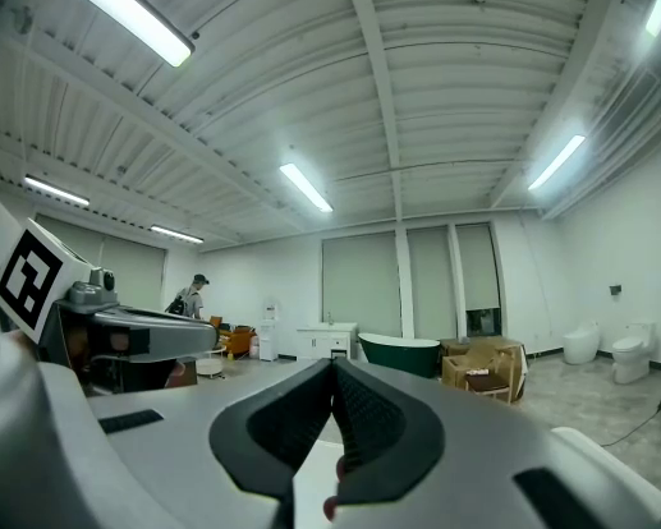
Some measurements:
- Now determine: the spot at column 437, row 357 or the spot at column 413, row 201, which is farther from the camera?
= spot at column 413, row 201
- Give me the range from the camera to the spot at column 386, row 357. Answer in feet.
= 8.8
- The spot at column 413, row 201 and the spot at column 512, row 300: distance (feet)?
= 8.5
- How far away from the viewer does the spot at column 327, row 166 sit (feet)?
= 7.9
